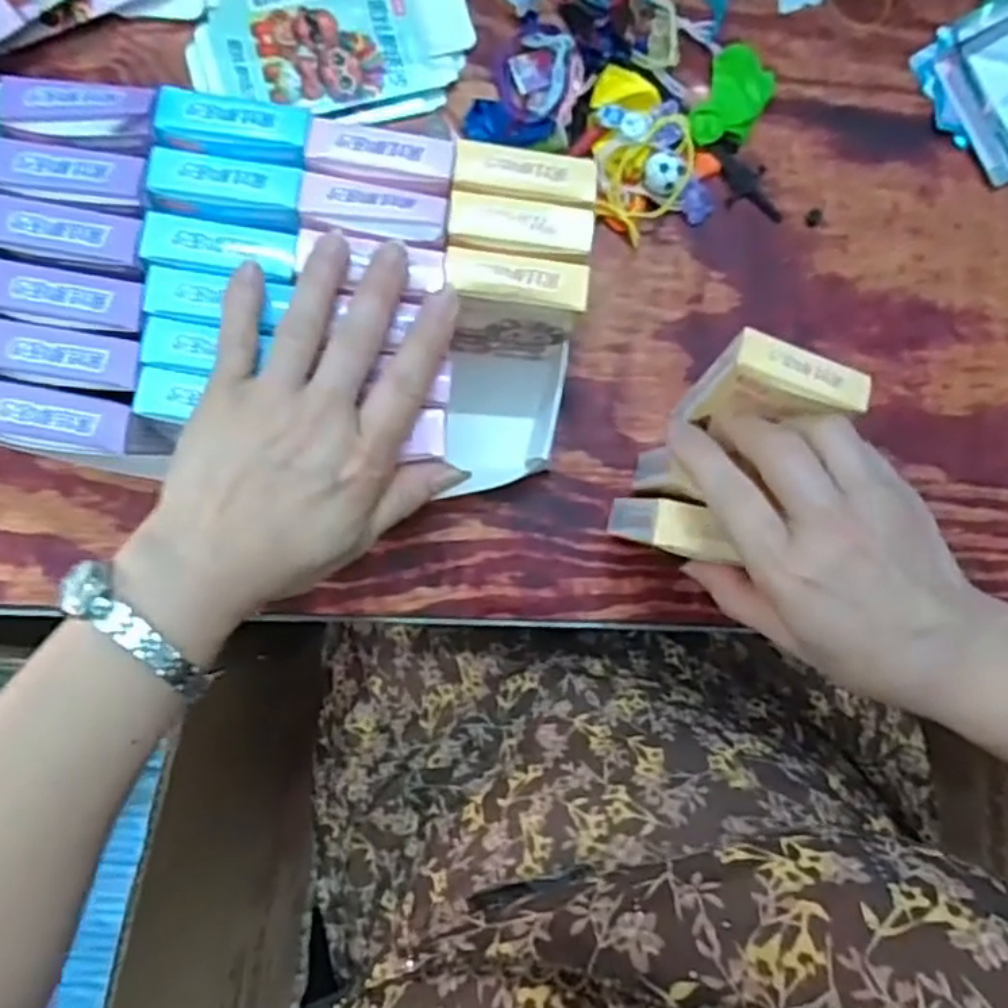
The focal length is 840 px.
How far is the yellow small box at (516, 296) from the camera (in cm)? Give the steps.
Edge pixels: (446, 281), (589, 281)
Actual size ≈ 7.2 cm
Apparent size = 589 − 446 = 143 px
Depth = focal length × actual size ÷ apparent size = 840 × 7.2 ÷ 143 = 42.3 cm
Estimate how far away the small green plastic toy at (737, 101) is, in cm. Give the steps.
Edge pixels: (745, 43), (698, 147)
Actual size ≈ 6.6 cm
Apparent size = √((745 − 698)² + (147 − 43)²) = 114 px
Depth = focal length × actual size ÷ apparent size = 840 × 6.6 ÷ 114 = 48.6 cm
